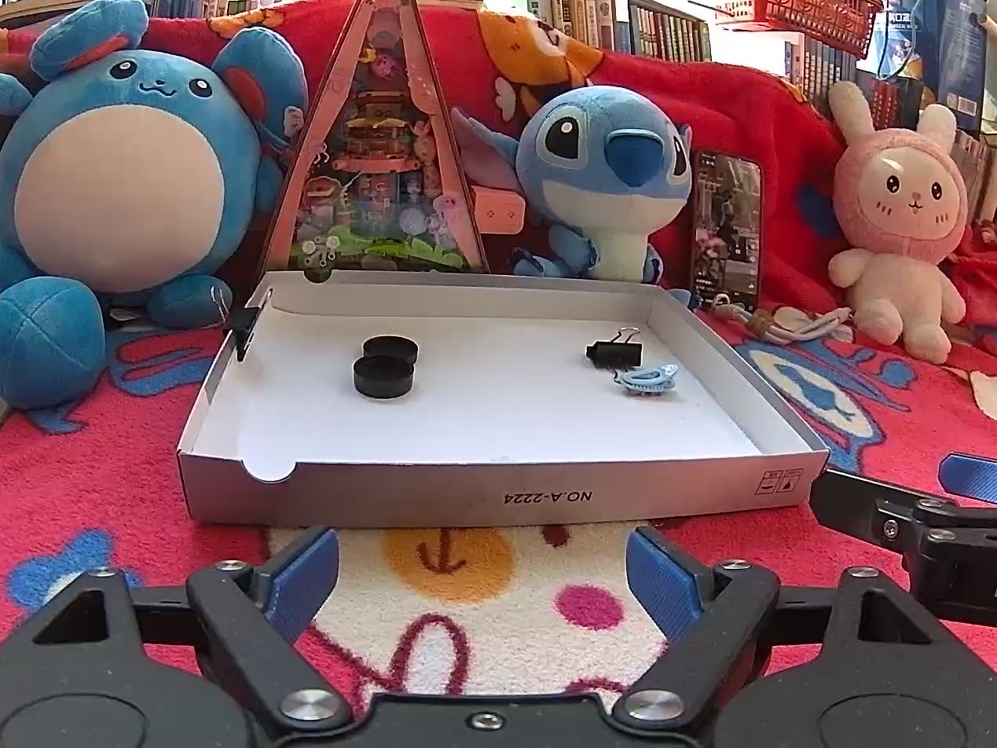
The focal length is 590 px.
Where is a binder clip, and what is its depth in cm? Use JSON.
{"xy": [613, 352], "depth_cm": 38.4}
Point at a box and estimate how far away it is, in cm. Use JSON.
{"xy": [502, 500], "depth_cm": 23.5}
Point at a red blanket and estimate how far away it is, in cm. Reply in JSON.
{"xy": [19, 511], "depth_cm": 19.8}
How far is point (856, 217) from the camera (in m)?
0.524
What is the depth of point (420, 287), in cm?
42.1
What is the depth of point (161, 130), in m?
0.309
